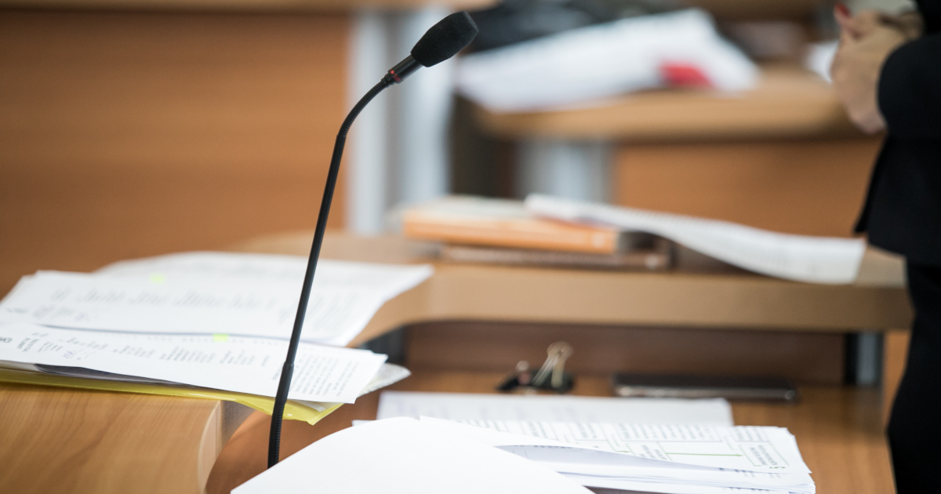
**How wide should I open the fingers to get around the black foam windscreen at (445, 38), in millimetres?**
Roughly 27 mm.

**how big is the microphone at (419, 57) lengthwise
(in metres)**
It measures roughly 0.370 m.

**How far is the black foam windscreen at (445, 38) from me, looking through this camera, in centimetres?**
Somewhere near 85.2 cm.

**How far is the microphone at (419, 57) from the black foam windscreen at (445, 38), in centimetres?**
Around 2.5 cm, point to point.

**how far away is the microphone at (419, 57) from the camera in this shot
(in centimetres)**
Its depth is about 85.7 cm.

